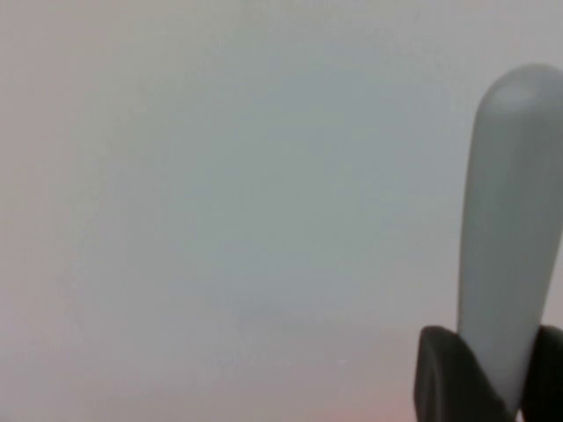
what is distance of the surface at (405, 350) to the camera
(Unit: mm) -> Depth: 312 mm.
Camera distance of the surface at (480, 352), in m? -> The depth is 0.131 m.
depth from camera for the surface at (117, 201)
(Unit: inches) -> Roughly 15.3 in from the viewpoint.
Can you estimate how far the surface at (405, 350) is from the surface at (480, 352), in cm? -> About 18.8 cm.
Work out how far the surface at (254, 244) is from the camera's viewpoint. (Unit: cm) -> Depth: 34.4 cm.
